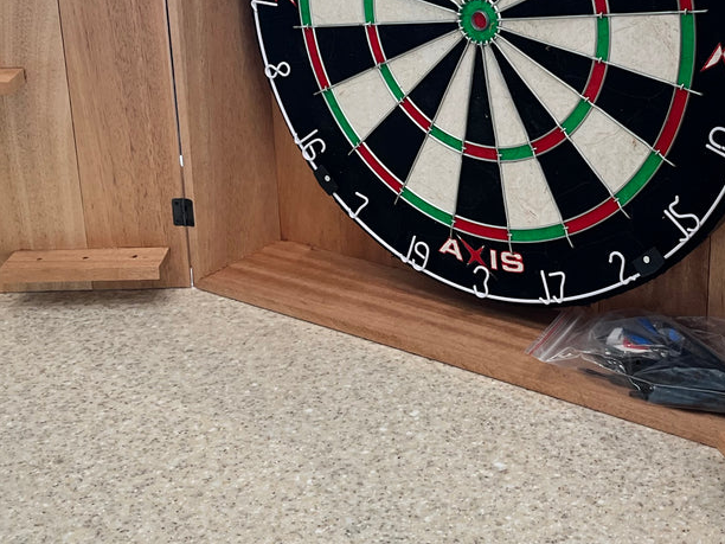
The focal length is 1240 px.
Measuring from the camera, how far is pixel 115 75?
195cm

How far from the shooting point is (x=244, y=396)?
5.64 ft

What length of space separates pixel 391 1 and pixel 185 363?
596 mm

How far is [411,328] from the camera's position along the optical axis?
6.00 feet

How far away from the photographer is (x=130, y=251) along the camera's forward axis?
204 centimetres

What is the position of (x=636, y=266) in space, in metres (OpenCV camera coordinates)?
(0.37, -0.01, 1.65)

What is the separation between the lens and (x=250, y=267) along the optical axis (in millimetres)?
2083

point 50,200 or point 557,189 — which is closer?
point 557,189

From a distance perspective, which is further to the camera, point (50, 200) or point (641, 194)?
point (50, 200)

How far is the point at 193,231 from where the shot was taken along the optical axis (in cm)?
203

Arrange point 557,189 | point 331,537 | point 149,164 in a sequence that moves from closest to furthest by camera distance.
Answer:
point 331,537
point 557,189
point 149,164

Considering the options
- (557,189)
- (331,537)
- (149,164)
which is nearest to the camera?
(331,537)

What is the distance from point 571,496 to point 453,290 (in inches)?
20.9

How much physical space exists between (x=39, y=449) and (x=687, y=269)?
0.88 metres

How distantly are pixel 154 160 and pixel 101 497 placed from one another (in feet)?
2.12

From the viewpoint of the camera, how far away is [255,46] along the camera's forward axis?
202cm

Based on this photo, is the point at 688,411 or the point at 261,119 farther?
the point at 261,119

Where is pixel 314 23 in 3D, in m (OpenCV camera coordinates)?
(-0.07, -0.38, 1.89)

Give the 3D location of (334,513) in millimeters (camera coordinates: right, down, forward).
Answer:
(-29, 271, 1450)

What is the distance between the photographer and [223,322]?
1.93 meters

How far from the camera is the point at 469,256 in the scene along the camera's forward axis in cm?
182

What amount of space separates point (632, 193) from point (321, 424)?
50cm
